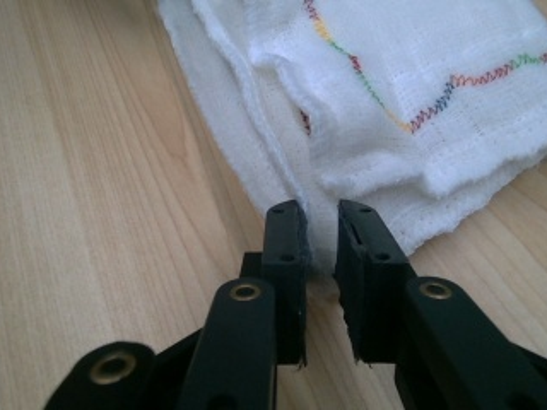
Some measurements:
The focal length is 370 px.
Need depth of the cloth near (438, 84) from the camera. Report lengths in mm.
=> 111 millimetres.
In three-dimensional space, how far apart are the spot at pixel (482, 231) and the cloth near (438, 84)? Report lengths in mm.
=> 54 millimetres.
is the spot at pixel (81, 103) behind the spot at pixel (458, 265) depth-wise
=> Yes.
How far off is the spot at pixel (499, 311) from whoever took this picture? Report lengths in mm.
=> 115 millimetres.
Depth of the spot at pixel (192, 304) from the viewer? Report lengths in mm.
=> 115 millimetres.
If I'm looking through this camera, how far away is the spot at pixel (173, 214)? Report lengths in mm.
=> 129 millimetres.
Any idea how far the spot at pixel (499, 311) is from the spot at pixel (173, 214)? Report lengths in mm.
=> 111 millimetres.
